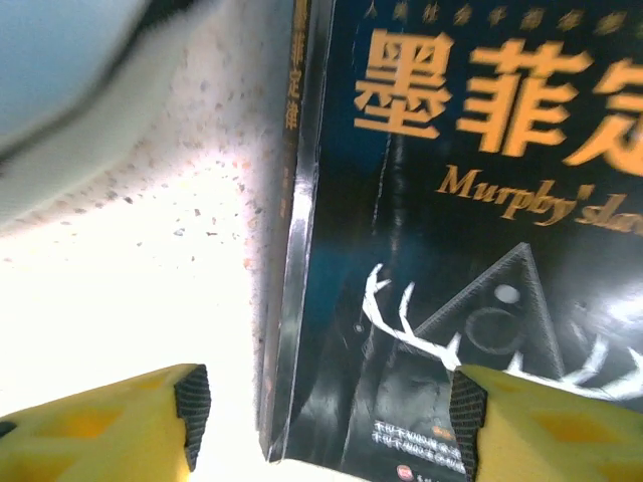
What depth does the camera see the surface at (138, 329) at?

0.15 m

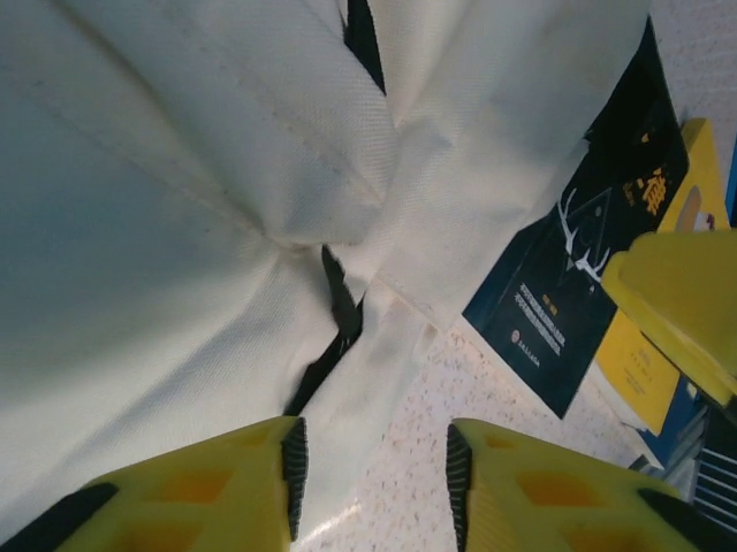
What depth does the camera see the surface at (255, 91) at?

0.10 m

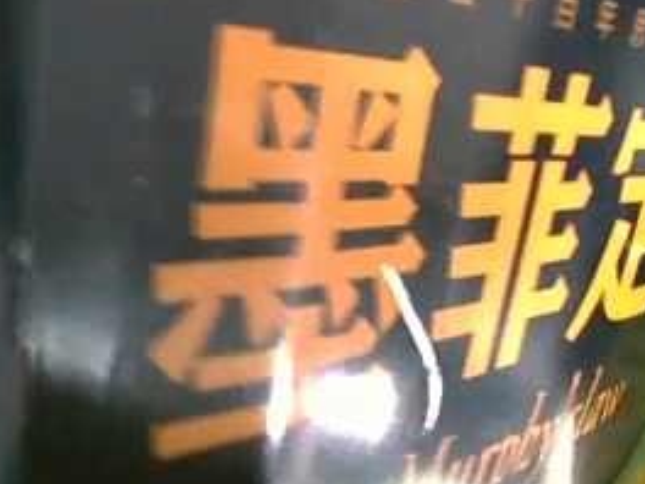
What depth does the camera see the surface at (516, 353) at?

0.10 m

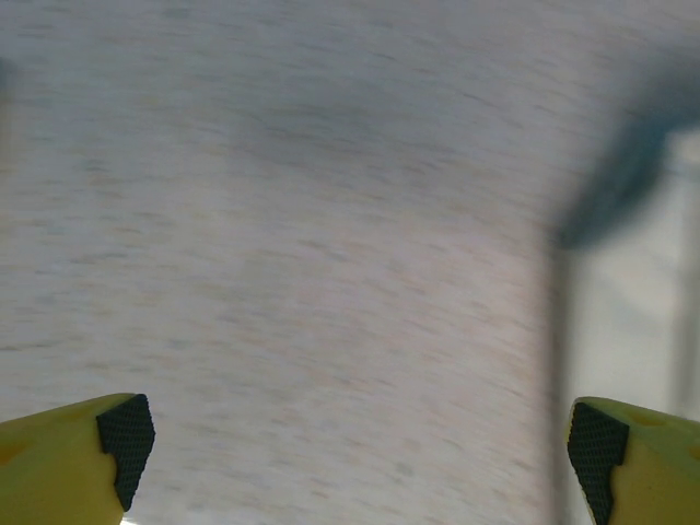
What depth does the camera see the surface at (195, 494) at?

0.18 m

